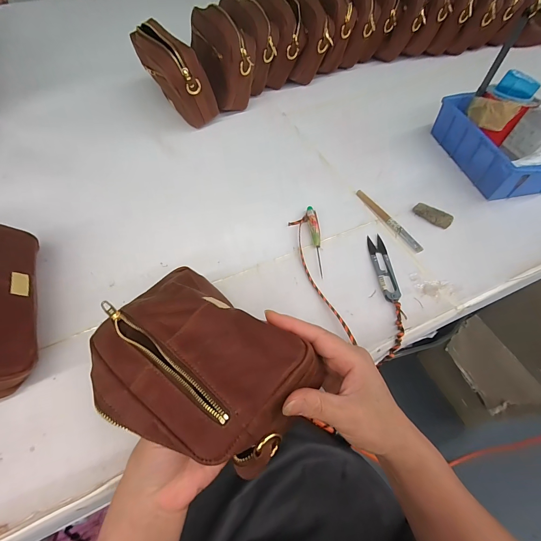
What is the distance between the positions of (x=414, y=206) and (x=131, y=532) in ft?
1.568

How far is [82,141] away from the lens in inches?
21.91

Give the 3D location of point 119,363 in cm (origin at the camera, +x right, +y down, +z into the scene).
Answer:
(-12.2, 7.5, 24.1)

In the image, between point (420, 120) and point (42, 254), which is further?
point (420, 120)

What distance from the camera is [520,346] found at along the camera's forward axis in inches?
26.61

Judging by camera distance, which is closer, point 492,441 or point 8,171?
point 8,171

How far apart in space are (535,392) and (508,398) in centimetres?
6.3

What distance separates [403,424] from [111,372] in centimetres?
24.0

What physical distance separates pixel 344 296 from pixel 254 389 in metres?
0.187

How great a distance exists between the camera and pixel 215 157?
0.524 meters

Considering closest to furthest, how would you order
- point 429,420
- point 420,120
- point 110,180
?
point 110,180
point 420,120
point 429,420

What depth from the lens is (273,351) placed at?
0.753 ft

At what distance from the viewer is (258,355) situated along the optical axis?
0.227 metres

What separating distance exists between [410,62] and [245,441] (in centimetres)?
88.7

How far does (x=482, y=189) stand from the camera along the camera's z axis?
0.456 metres

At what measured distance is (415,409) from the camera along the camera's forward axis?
97.2 cm

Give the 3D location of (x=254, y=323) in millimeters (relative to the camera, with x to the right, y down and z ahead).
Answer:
(-13, 43, 244)

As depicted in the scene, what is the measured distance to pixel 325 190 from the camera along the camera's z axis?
0.469 m

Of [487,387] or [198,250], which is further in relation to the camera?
[487,387]

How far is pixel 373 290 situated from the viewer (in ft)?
1.201

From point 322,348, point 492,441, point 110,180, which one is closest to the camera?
point 322,348

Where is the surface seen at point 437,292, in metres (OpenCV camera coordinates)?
(0.202, 0.027, 0.361)

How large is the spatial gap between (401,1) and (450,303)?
67.3cm
